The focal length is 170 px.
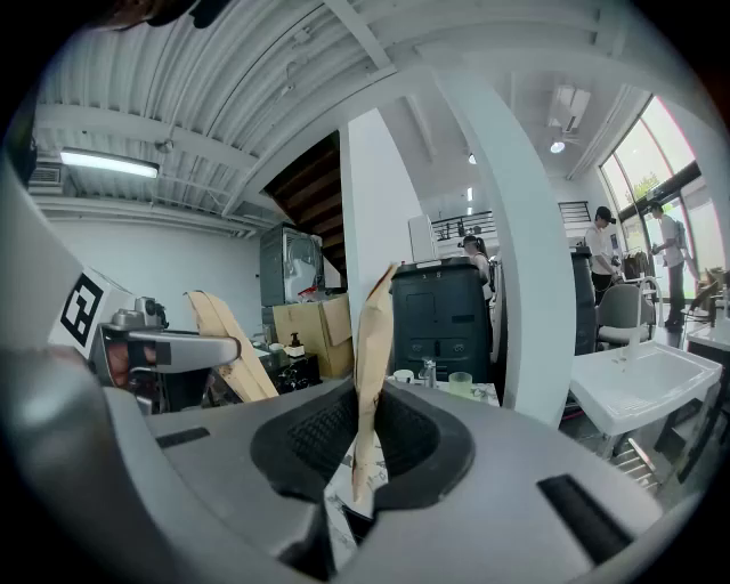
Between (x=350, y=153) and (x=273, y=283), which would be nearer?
(x=350, y=153)

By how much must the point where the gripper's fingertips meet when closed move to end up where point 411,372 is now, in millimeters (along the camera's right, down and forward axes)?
(179, 249, 509)

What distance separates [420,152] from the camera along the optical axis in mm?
3905

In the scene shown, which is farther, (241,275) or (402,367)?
(241,275)

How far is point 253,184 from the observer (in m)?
1.702

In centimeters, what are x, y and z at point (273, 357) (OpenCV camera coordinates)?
(-54.8, 37.7, 91.0)

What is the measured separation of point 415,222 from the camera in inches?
85.39

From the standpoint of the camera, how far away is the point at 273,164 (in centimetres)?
148.6

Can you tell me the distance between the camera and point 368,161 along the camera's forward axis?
4.462 ft

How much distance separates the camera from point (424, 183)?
4945mm

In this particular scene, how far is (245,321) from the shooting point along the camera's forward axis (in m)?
2.877

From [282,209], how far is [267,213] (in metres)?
0.622

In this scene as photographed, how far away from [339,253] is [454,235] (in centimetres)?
455.3

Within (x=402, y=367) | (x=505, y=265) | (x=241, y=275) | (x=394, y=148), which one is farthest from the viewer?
(x=241, y=275)

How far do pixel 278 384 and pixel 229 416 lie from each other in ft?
2.830

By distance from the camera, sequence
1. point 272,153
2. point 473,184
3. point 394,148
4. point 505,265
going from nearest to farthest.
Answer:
point 505,265 → point 272,153 → point 394,148 → point 473,184

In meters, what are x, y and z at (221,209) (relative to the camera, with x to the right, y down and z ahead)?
(-2.349, -1.372, 2.154)

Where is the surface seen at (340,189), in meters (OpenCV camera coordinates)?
(-0.318, -1.279, 1.927)

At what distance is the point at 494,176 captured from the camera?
18.51 inches

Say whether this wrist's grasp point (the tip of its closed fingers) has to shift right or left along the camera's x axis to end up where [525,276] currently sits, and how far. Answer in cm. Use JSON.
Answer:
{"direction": "right", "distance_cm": 52.6}

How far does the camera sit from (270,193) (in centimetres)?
201.2

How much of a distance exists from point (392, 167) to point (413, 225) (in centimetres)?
84.5

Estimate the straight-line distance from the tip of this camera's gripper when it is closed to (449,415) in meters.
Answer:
0.065

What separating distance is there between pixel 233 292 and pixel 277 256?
1995 mm

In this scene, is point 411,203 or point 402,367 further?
point 411,203

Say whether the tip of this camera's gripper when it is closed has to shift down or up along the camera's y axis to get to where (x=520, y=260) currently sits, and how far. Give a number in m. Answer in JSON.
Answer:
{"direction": "up", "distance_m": 0.162}

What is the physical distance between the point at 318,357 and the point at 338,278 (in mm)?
2288
